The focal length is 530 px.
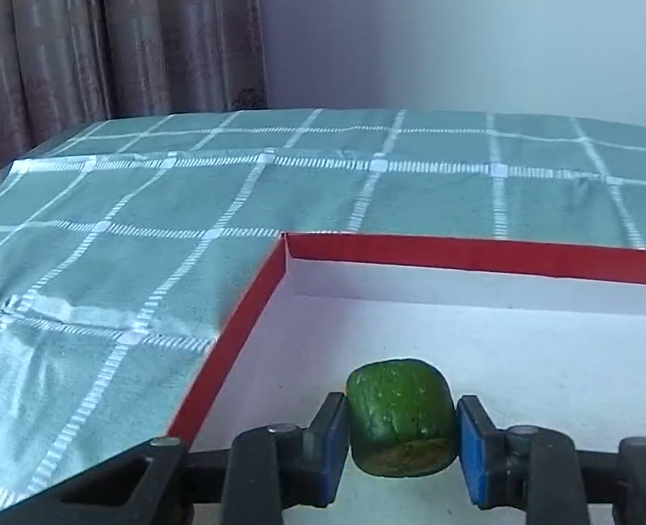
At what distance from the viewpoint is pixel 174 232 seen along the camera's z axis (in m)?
0.339

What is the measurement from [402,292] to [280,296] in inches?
2.26

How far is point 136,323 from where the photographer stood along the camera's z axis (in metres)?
0.260

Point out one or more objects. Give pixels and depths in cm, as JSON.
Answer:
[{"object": "green cucumber chunk", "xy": [399, 420], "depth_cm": 12.8}, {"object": "red-rimmed white tray", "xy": [534, 256], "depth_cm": 23.2}]

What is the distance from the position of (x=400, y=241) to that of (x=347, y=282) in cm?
3.3

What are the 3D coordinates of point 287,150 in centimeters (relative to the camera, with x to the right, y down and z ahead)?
(-2.9, -8.9, 42.1)

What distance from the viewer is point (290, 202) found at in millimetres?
362

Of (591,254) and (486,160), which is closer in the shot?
(591,254)

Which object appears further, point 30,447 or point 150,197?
point 150,197

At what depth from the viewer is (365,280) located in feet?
0.835

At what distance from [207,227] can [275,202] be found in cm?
5.1

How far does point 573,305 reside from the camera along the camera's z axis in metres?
0.232

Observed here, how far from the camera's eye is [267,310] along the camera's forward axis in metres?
0.233

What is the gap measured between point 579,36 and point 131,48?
827 mm

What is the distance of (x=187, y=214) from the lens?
1.175 ft

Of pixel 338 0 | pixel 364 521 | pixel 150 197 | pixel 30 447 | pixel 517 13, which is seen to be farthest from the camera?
pixel 338 0

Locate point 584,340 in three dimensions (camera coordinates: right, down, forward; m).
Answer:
(0.116, 0.035, 0.216)

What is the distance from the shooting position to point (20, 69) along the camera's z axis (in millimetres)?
701
